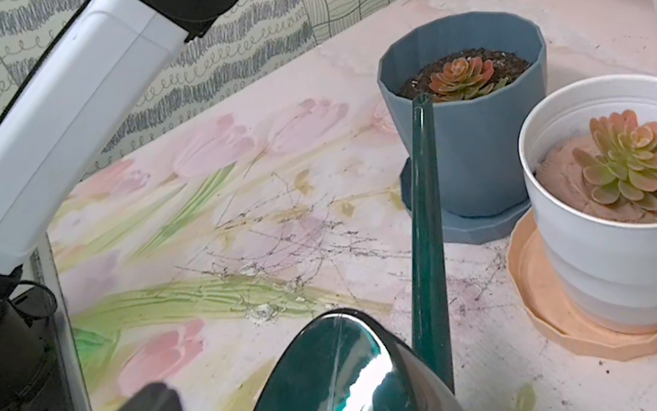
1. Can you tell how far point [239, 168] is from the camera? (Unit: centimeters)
65.6cm
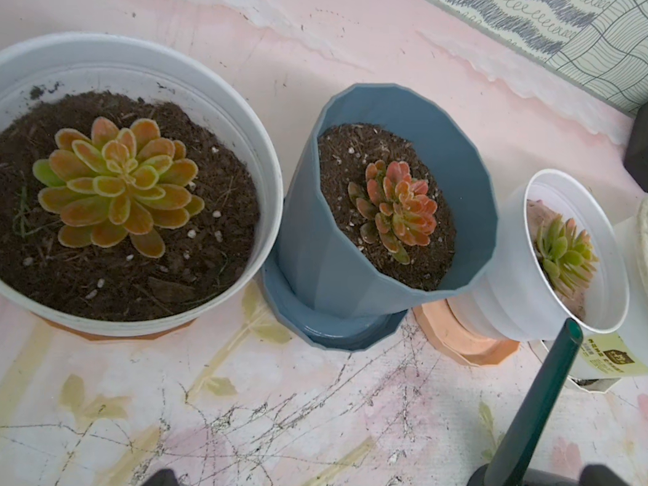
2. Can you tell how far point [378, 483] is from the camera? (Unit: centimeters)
30.4cm
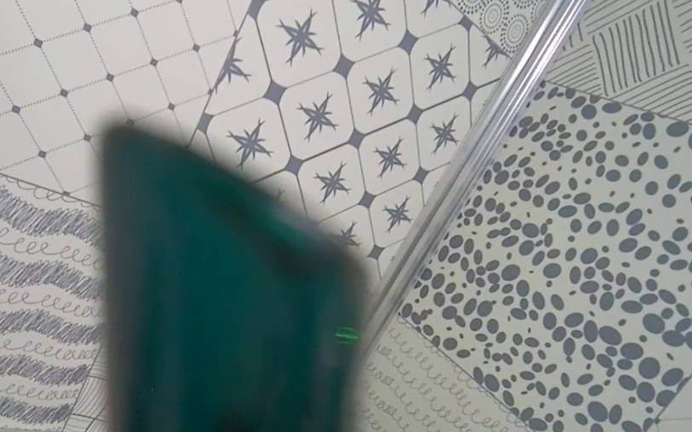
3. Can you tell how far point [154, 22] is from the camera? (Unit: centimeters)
51.8cm
